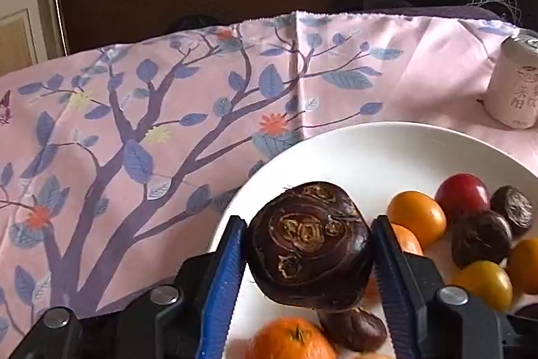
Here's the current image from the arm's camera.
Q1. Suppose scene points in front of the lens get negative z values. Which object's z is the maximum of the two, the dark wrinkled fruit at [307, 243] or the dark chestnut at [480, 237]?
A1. the dark wrinkled fruit

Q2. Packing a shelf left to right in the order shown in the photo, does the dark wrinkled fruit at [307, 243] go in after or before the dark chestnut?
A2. before

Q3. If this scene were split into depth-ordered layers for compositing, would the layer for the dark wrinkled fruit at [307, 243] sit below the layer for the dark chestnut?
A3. no

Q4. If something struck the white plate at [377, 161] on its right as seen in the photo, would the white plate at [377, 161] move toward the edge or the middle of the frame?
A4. the middle

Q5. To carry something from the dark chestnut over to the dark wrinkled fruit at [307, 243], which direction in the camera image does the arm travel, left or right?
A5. left

